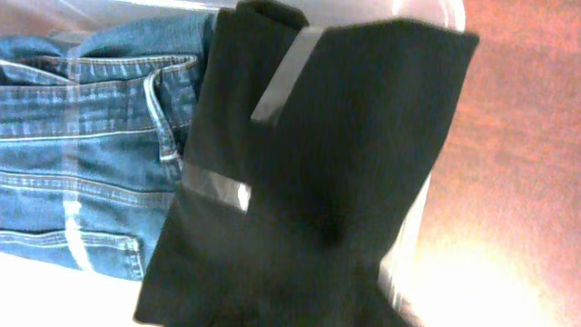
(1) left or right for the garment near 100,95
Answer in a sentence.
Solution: With the gripper as reference, the garment near 100,95 sits to the left.
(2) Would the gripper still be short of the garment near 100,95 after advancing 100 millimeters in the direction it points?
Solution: yep
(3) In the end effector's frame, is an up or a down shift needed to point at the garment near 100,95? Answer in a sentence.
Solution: For pointing at the garment near 100,95, the required vertical shift in the gripper frame is up.
